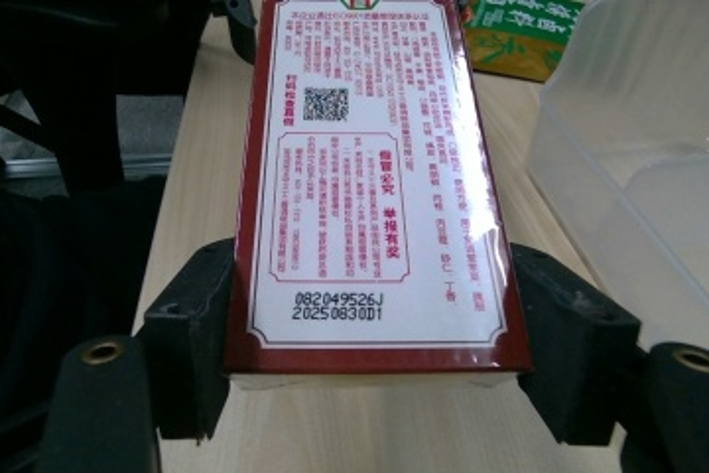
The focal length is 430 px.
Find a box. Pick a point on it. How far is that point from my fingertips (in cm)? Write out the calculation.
Where the fingertips would meet: pixel (360, 261), depth ≈ 11.2 cm
Box: pixel (375, 300), depth ≈ 7.5 cm
Forward = object depth - fingertip depth = 7.5 - 11.2 = -3.7 cm
Right of the fingertips ≈ 0.0 cm
Down from the fingertips ≈ 0.5 cm
Straight-line distance = √(forward² + right² + down²) = √((-3.7)² + 0.0² + 0.5²) = 3.7 cm
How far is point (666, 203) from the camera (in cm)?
18.8
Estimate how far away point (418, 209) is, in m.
0.085
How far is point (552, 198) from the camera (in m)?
0.234
